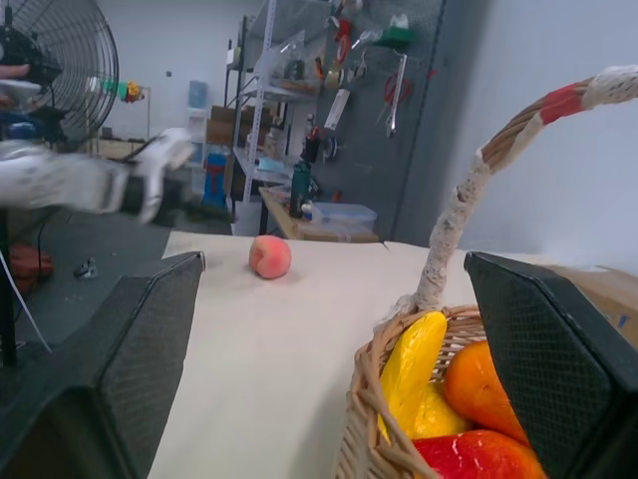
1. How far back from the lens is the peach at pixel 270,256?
0.521 metres.
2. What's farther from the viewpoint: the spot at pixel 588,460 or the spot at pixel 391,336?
The spot at pixel 391,336.
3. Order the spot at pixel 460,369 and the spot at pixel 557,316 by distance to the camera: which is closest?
The spot at pixel 557,316.
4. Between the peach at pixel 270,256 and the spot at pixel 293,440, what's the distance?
0.269 metres.
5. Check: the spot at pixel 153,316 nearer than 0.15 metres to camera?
Yes.
